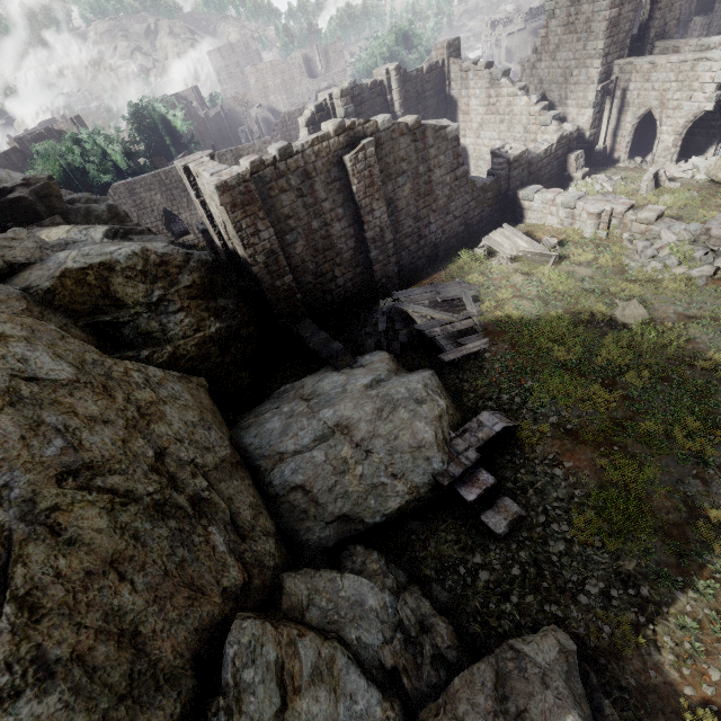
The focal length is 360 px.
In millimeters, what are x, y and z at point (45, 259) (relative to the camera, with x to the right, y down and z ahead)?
(-9697, -3105, 11102)

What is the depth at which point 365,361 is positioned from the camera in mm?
12930

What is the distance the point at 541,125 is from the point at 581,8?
670 cm

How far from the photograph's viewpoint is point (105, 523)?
5.88 meters

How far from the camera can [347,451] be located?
9.67 meters

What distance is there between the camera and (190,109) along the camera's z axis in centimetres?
7100

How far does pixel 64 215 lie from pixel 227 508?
18.2 m

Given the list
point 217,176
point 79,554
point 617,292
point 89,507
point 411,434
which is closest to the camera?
point 79,554

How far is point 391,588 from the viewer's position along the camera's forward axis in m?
7.48

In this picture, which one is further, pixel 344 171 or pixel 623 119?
pixel 623 119

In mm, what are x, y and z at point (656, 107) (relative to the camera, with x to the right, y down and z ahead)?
(16996, -14535, 20719)

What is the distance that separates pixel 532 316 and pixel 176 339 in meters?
12.8

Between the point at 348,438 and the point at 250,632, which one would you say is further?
the point at 348,438

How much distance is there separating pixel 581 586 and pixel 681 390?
6352mm

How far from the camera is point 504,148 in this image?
19281 millimetres

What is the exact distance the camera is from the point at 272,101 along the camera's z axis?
77.3 meters

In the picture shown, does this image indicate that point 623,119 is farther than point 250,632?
Yes

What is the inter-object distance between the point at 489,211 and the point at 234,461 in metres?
18.3

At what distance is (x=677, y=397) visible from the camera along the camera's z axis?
385 inches

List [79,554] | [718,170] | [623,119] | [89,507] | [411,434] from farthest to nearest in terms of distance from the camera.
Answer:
1. [623,119]
2. [718,170]
3. [411,434]
4. [89,507]
5. [79,554]

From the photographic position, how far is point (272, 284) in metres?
14.5

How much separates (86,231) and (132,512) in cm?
1233

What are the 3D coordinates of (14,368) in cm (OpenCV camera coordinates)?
(-664, 16, 691)
